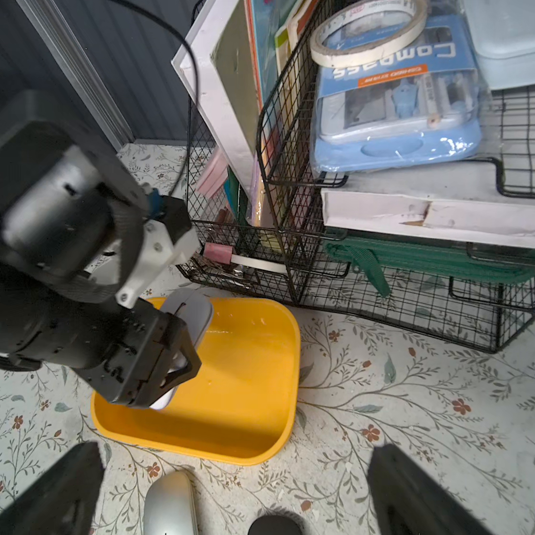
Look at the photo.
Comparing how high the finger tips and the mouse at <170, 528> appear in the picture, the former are higher.
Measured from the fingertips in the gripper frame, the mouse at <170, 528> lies 72mm left, 273mm down and 124mm forward.
